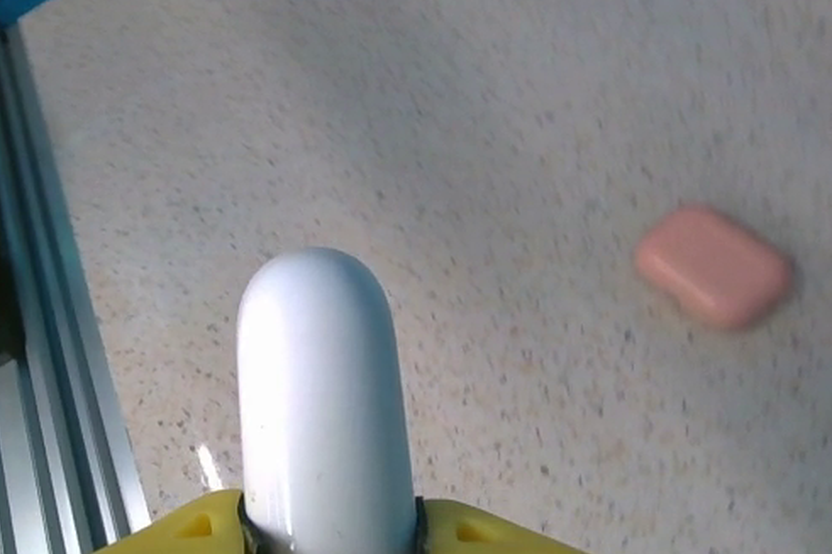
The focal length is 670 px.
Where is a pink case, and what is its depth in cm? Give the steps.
Pixel: (712, 265)
Edge pixels: (686, 310), (743, 225)
Size in the image = sqrt((743 - 686)^2 + (310 - 225)^2) = 102 px
Actual size ≈ 4.6 cm
Distance = focal length * actual size / size in the image = 670 * 4.6 / 102 = 30.2 cm
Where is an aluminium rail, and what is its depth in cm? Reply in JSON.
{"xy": [11, 444], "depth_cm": 39.8}
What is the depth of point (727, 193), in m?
0.323
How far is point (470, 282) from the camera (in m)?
0.347
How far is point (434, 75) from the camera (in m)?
0.414
